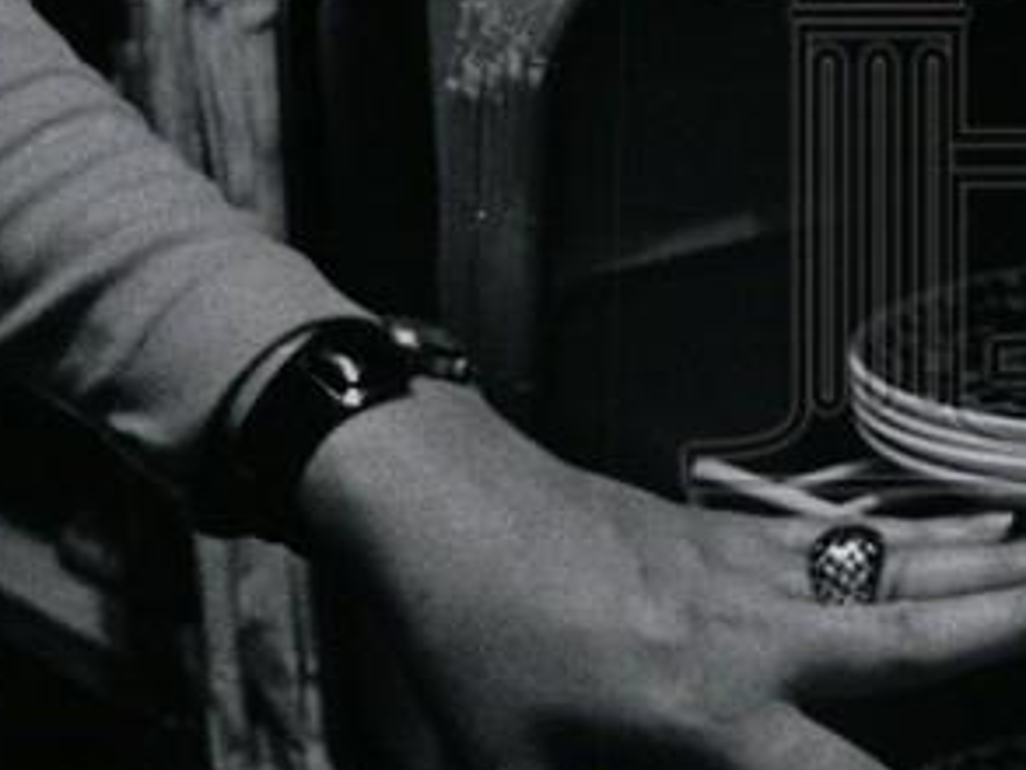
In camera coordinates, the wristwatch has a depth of 3.9 feet.
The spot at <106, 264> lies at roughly 4.0 feet from the camera.
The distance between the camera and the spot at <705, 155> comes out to 4.3 feet.
